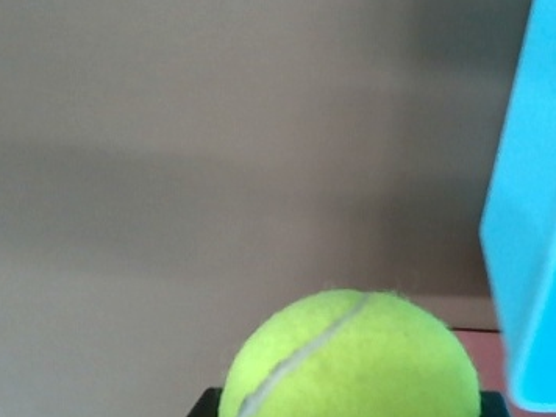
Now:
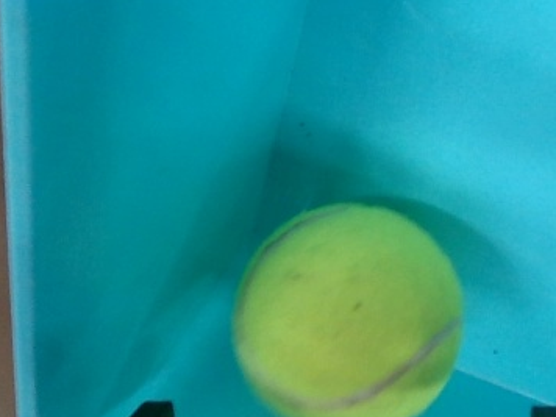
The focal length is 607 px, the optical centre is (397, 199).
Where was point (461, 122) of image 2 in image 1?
out of view
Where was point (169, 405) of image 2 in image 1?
on the gripper
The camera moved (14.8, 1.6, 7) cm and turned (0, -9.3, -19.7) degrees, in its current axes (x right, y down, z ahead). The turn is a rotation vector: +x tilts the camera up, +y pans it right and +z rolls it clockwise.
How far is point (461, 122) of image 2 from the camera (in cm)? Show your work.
Same point in image 1: out of view, so can't triangulate
Estimated depth ≈ 18.2 cm
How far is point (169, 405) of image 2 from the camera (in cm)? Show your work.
Same point in image 1: it moves with the camera, so can't triangulate
Estimated depth ≈ 14.6 cm
